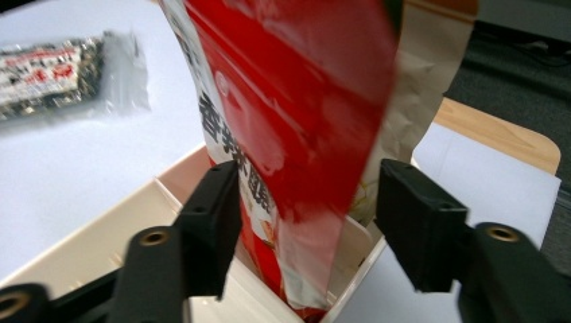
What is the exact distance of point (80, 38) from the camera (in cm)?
40.6

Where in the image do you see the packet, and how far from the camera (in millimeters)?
(59,74), 346 millimeters

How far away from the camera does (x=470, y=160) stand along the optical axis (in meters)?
0.273

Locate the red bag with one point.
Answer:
(296,121)

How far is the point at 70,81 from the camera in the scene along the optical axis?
33.8cm

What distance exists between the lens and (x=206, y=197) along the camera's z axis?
7.9 cm

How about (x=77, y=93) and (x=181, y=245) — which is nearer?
(x=181, y=245)

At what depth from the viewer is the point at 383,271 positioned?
212mm

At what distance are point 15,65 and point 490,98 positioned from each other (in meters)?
1.665

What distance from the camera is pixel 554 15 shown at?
118.9 cm

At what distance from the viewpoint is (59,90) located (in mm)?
328

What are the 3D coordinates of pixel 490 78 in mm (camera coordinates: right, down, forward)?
(1045, -421, 1475)

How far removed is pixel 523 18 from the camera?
1.251m

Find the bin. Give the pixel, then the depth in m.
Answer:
[100, 236], 0.183 m

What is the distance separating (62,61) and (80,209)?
232mm

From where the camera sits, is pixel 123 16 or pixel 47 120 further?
pixel 123 16

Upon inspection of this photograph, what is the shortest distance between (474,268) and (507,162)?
26.6cm

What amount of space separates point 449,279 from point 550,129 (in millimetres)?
1602

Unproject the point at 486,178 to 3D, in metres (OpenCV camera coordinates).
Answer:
(0.180, 0.015, 0.260)

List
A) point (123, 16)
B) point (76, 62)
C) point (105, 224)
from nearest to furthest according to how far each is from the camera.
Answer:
point (105, 224) < point (76, 62) < point (123, 16)
